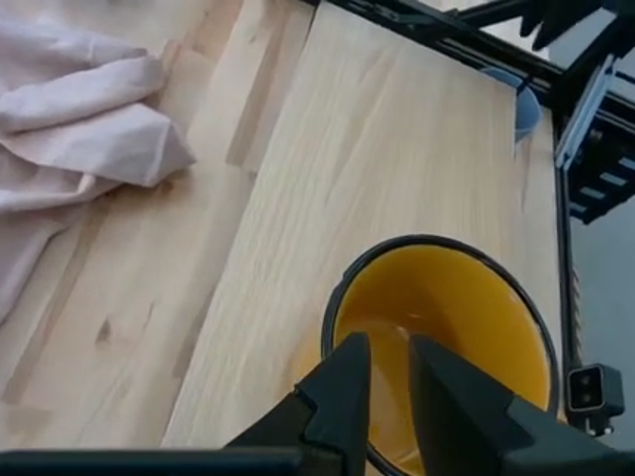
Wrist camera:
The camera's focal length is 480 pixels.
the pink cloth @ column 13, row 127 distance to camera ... 39.1cm
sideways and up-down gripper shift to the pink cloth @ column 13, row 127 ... 28.8cm left / 3.3cm up
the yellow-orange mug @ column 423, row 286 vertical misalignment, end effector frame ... 3.5cm down
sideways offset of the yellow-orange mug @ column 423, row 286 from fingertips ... 2.8cm right
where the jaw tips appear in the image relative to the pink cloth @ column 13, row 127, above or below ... below
